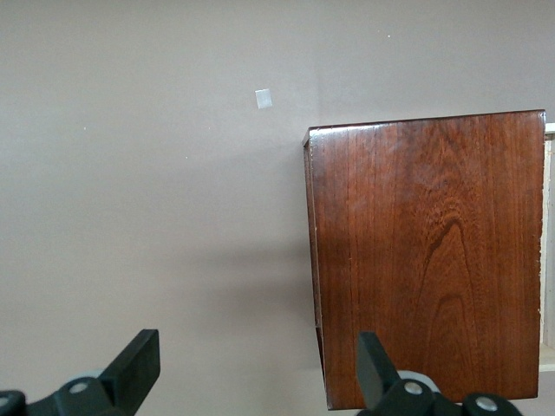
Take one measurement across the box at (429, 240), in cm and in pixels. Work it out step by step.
Real size ≈ 31.5 cm
Edges: (423, 120), (438, 386)
Size in pixels = √((438 − 423)² + (386 − 120)²) = 266 px
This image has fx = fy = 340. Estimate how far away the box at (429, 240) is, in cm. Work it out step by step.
Depth = focal length × real size ÷ size in pixels = 340 × 31.5 ÷ 266 = 40.3 cm
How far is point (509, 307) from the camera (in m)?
0.387
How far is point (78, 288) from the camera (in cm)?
61.8
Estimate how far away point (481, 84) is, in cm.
55.3
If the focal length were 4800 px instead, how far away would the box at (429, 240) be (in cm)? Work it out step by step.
Depth = focal length × real size ÷ size in pixels = 4800 × 31.5 ÷ 266 = 568.4 cm
